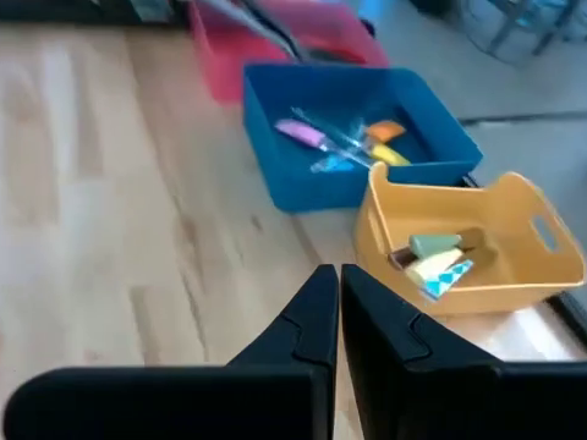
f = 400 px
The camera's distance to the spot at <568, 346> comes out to 39.4 centimeters.
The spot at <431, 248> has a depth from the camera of 31.0 centimeters.
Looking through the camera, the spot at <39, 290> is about 31.6 centimeters away.
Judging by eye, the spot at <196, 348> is 31.4 centimeters from the camera.
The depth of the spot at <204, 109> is 49.8 centimeters.
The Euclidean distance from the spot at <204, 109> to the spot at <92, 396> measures 49.6 centimeters.
